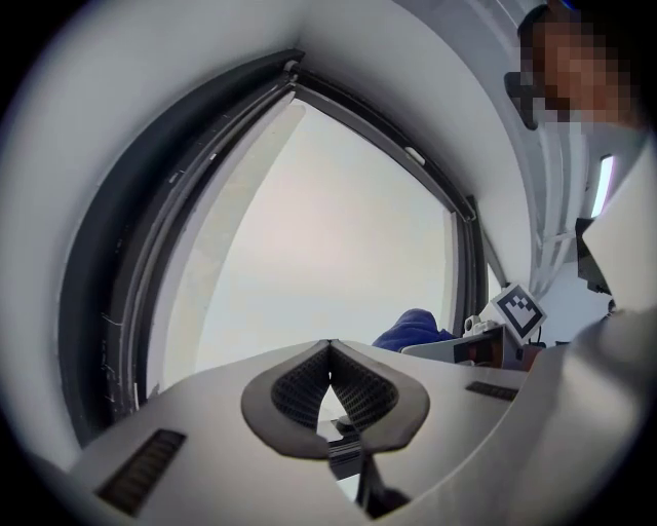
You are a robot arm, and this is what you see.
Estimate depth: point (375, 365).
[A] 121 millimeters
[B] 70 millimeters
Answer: [B]
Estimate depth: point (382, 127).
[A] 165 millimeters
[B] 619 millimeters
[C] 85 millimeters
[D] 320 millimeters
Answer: [D]
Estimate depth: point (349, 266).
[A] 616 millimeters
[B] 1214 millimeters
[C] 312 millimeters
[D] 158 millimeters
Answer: [C]
